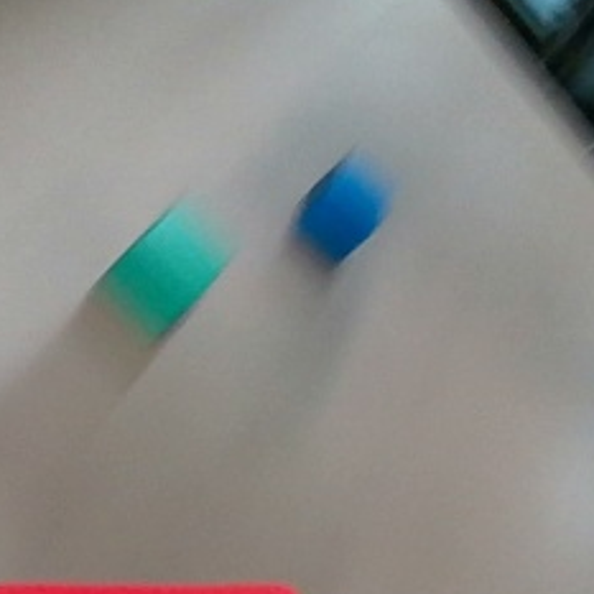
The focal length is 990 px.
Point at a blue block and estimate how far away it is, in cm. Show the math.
Location: (345, 207)
Endpoints: (310, 243), (379, 175)
Size in the image = sqrt((379 - 310)^2 + (243 - 175)^2) = 97 px
Real size ≈ 7.3 cm
Depth = focal length * real size / size in the image = 990 * 7.3 / 97 = 74.5 cm
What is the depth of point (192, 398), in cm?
60.8
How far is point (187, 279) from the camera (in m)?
0.58
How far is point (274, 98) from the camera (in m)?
0.88
